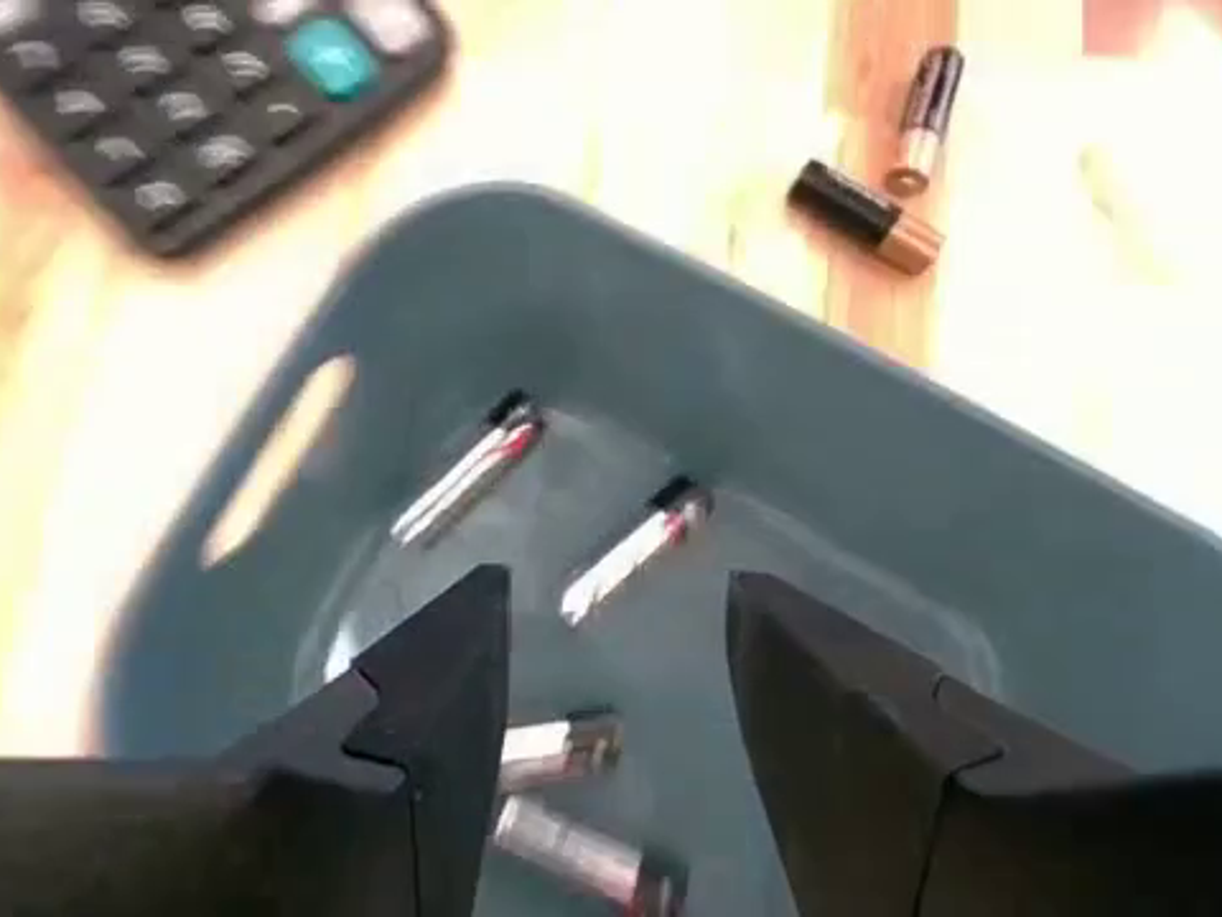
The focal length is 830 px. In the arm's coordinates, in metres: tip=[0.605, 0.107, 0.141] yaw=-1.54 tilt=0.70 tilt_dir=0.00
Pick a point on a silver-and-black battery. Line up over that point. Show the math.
Silver-and-black battery: pixel (568, 750)
Where the gripper would land: (582, 687)
Offset right in the picture: about -0.004 m
Offset up in the picture: about -0.016 m
Picture right, in the arm's axes = (cos(yaw), sin(yaw)) = (cos(-1.54), sin(-1.54)) = (0.031, -1.000)
Picture up, in the arm's axes = (-sin(yaw), cos(yaw)) = (1.000, 0.031)
Move = offset right * picture right + offset up * picture up = -0.004 * (0.031, -1.000) + (-0.016) * (1.000, 0.031) = (-0.016, 0.004) m
New position = tip + move = (0.605, 0.107) + (-0.016, 0.004) = (0.589, 0.111) m
Length of the move = sqrt((-0.016)^2 + 0.004^2) = 0.016 m
Lined up already (within 0.02 m)? 0.016 < 0.02, so yes
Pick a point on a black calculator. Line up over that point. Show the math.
Black calculator: pixel (194, 100)
Where the gripper would land: (582, 687)
Offset right in the picture: about -0.109 m
Offset up in the picture: about 0.157 m
Picture right, in the arm's axes = (cos(yaw), sin(yaw)) = (cos(-1.54), sin(-1.54)) = (0.031, -1.000)
Picture up, in the arm's axes = (-sin(yaw), cos(yaw)) = (1.000, 0.031)
Move = offset right * picture right + offset up * picture up = -0.109 * (0.031, -1.000) + 0.157 * (1.000, 0.031) = (0.154, 0.114) m
New position = tip + move = (0.605, 0.107) + (0.154, 0.114) = (0.759, 0.221) m
Length of the move = sqrt(0.154^2 + 0.114^2) = 0.192 m
Lined up already (within 0.02 m)? 0.192 >= 0.02, so no
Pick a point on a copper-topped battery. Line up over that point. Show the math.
Copper-topped battery: pixel (925, 126)
Where the gripper would land: (582, 687)
Offset right in the picture: about 0.111 m
Offset up in the picture: about 0.170 m
Picture right, in the arm's axes = (cos(yaw), sin(yaw)) = (cos(-1.54), sin(-1.54)) = (0.031, -1.000)
Picture up, in the arm's axes = (-sin(yaw), cos(yaw)) = (1.000, 0.031)
Move = offset right * picture right + offset up * picture up = 0.111 * (0.031, -1.000) + 0.170 * (1.000, 0.031) = (0.173, -0.106) m
New position = tip + move = (0.605, 0.107) + (0.173, -0.106) = (0.778, 0.001) m
Length of the move = sqrt(0.173^2 + (-0.106)^2) = 0.203 m
Lined up already (within 0.02 m)? 0.203 >= 0.02, so no
